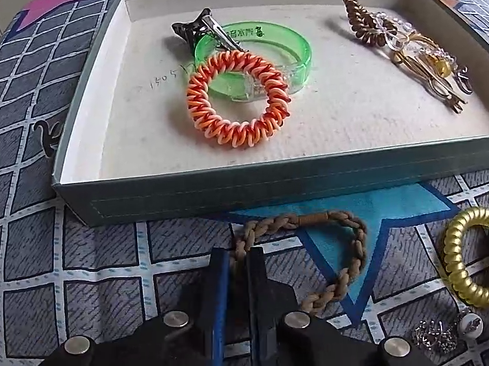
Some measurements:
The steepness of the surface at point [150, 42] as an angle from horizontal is 2°.
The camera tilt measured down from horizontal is 56°.
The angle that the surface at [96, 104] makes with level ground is 84°.
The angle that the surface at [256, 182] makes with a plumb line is 1°.
